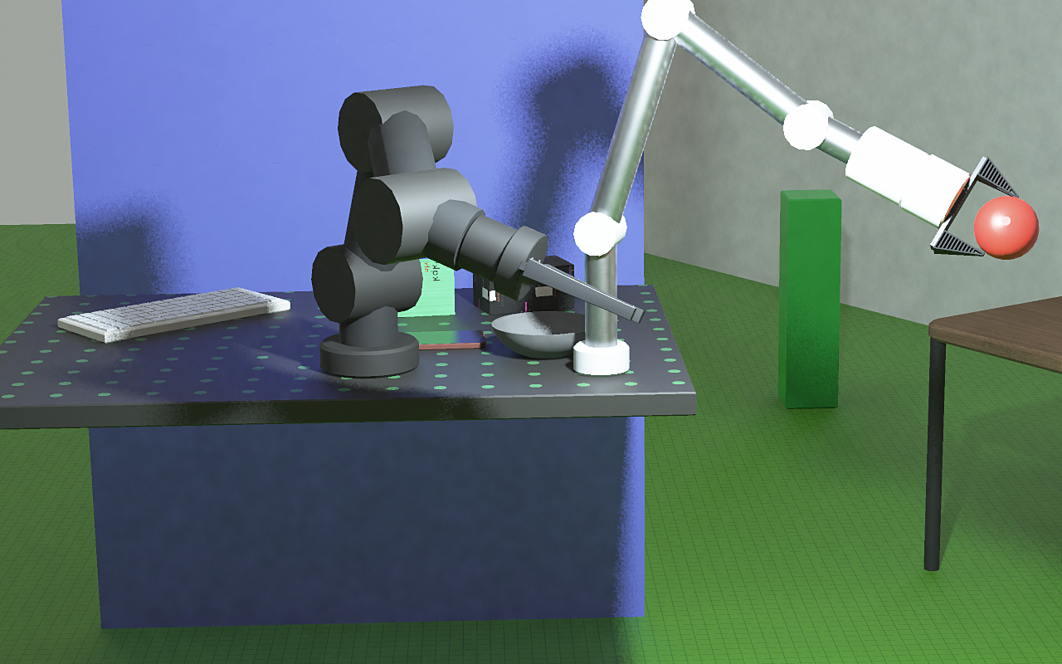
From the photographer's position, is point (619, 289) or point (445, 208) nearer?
point (445, 208)

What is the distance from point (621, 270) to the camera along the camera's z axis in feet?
11.639

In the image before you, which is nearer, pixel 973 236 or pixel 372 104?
pixel 372 104

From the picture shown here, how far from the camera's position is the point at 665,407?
8.545ft

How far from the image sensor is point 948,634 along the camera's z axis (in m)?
3.585

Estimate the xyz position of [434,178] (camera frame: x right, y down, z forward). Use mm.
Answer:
(-107, -171, 2382)

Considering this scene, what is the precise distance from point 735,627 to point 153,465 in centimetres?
101.9

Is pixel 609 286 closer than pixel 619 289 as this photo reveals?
Yes

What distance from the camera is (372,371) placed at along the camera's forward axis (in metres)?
2.682

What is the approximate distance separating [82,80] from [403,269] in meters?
0.998

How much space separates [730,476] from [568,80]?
1278 millimetres

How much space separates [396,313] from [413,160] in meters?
0.331

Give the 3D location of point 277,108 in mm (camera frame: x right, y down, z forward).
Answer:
(-411, -362, 3473)

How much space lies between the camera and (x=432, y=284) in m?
3.021

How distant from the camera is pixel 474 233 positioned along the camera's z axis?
2350mm

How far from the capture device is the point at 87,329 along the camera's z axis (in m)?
2.924

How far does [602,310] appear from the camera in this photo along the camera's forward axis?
2670mm
